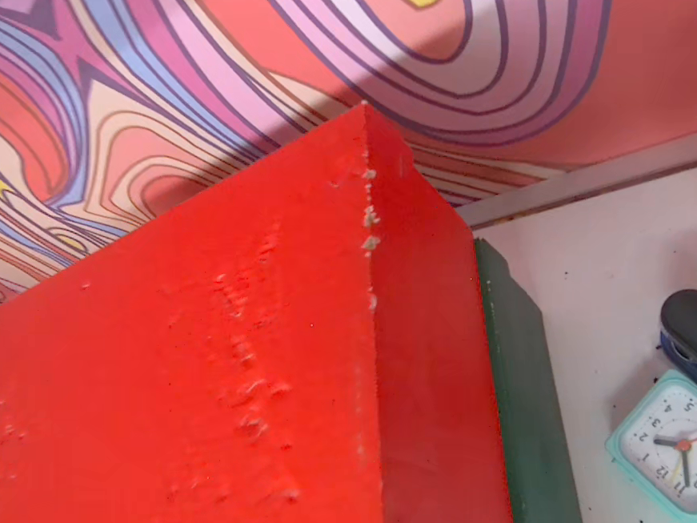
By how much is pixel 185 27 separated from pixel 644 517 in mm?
403

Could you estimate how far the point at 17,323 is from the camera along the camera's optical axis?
35.3 cm

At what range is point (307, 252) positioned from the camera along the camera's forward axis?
223mm

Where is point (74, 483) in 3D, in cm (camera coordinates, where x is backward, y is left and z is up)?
(-25.4, 12.9, -9.8)

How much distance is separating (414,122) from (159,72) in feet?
0.615

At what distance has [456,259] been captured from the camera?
10.62 inches

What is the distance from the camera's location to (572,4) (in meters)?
0.318

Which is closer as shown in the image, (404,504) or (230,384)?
(404,504)

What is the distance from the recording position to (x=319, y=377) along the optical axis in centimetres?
19.4

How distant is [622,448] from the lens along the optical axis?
1.004 ft

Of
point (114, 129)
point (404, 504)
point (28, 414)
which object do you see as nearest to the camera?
point (404, 504)

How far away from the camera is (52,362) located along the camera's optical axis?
30.9 centimetres

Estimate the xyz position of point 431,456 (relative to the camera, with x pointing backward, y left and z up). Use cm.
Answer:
(-19.8, -3.1, -6.8)

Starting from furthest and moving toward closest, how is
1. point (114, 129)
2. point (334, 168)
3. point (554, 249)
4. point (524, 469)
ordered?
point (114, 129) > point (554, 249) > point (524, 469) > point (334, 168)

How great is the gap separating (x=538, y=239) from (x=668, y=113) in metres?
0.119

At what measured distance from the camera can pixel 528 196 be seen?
45.1 cm

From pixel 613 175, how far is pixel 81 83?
0.406 meters

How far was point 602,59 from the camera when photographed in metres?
0.348

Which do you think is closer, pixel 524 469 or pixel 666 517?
pixel 524 469

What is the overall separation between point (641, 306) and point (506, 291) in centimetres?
11.0

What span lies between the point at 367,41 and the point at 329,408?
24.7 cm

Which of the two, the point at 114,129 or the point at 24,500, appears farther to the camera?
the point at 114,129

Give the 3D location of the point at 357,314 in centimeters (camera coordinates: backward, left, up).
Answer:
(-19.7, -0.3, -1.8)
